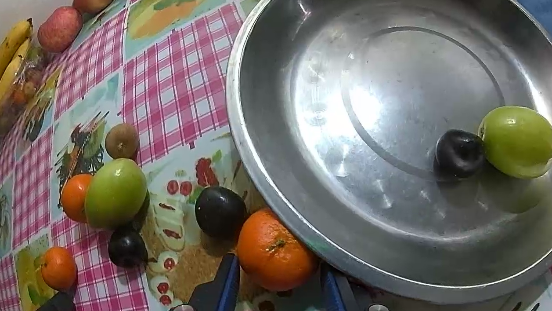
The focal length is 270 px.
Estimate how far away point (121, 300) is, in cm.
15.9
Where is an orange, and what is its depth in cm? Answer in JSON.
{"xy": [279, 263], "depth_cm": 10.9}
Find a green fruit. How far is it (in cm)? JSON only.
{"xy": [116, 194], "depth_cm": 14.2}
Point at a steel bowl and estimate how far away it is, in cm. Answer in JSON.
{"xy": [362, 57], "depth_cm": 15.4}
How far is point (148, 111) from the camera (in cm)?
18.7
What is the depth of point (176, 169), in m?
0.169
